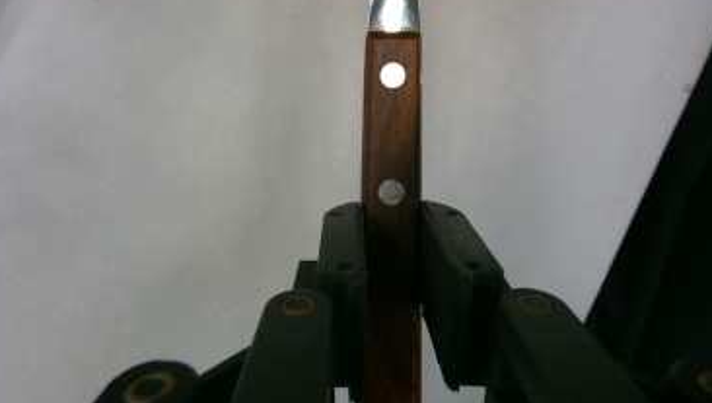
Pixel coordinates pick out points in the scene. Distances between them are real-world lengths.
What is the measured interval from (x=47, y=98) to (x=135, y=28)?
35 millimetres

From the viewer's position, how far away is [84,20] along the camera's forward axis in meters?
0.134

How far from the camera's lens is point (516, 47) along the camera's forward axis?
152 millimetres

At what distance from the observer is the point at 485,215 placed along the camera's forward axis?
14.9 cm

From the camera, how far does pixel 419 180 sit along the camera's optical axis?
8.8 centimetres

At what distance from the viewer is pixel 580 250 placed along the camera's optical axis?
15.3 centimetres

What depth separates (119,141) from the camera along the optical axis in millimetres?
135

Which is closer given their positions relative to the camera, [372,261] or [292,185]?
[372,261]

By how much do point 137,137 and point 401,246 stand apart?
3.81 inches

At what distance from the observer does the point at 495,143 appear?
0.150 m

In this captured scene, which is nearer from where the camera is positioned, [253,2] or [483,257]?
[483,257]

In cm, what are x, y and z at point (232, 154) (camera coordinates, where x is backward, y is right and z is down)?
(-13.9, -4.0, -1.5)

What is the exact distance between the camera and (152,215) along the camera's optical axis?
5.32 inches

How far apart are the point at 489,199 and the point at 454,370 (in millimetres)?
88

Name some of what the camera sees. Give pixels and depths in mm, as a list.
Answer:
- brown riveted handle [391,199]: 88 mm

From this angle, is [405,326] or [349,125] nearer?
[405,326]

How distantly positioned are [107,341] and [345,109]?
0.107 meters

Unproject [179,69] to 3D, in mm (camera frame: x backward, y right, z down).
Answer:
(-137, -57, -43)
